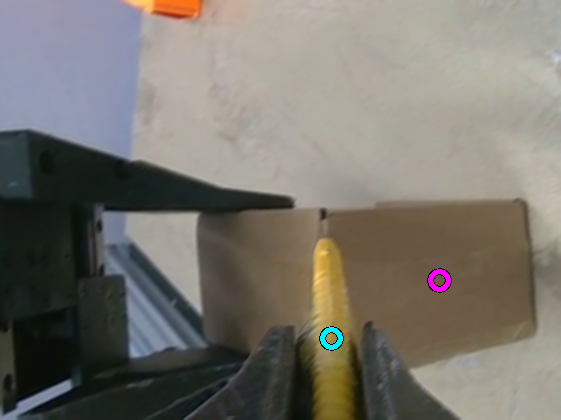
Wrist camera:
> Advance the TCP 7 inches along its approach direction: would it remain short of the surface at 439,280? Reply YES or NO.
NO
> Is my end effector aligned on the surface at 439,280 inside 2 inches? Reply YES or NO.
NO
